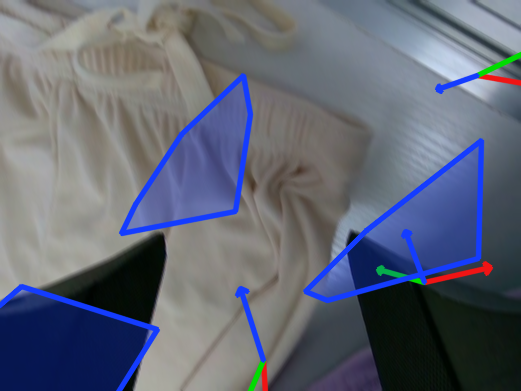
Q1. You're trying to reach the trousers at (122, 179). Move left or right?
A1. left

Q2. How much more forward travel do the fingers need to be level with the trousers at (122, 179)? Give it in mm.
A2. 49

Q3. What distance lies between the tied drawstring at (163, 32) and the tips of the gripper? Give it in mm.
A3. 105

